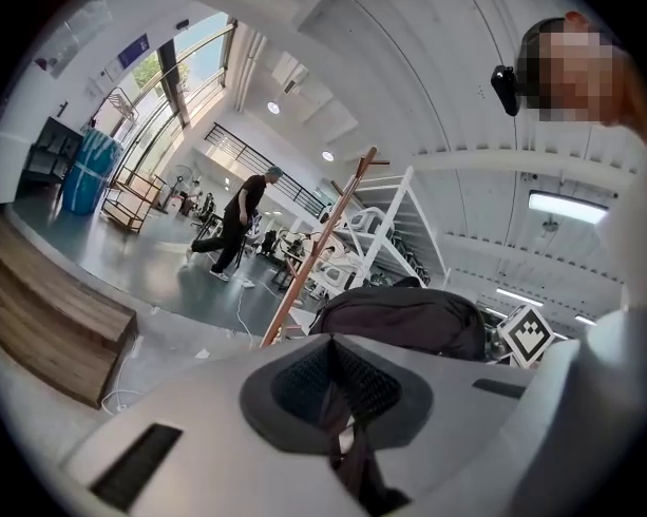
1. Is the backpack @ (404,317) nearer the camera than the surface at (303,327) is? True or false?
true
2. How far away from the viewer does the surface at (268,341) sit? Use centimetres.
about 59.6 centimetres
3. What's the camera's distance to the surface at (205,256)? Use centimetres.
about 247.5 centimetres
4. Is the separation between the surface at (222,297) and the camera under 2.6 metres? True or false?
true
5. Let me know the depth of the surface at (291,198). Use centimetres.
about 640.3 centimetres
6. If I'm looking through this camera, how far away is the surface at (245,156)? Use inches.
about 205.1 inches
